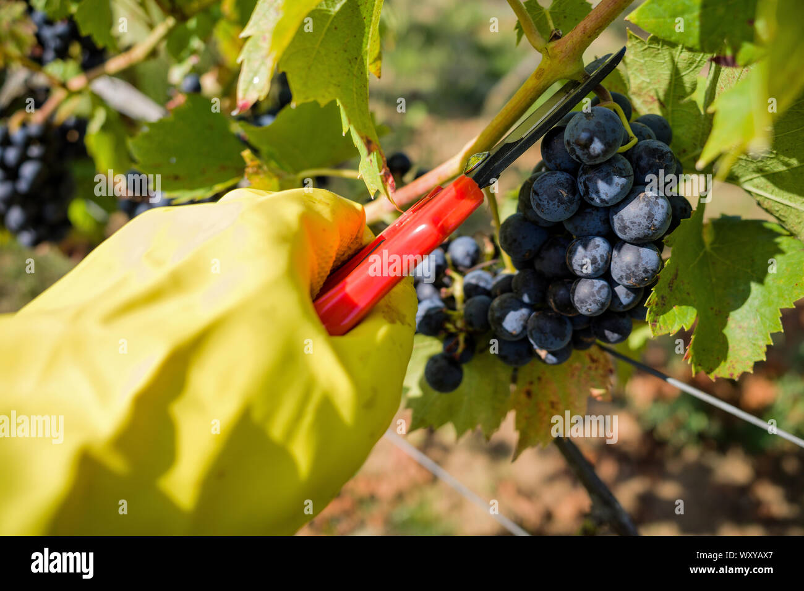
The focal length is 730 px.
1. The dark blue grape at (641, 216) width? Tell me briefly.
0.6 inches wide.
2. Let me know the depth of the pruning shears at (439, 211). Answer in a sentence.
The camera is 8.5 inches from the pruning shears at (439, 211).
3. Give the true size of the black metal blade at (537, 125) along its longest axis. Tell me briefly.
Approximately 2.4 inches.
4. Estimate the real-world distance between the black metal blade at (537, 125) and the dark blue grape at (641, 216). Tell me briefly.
Approximately 1.7 inches.
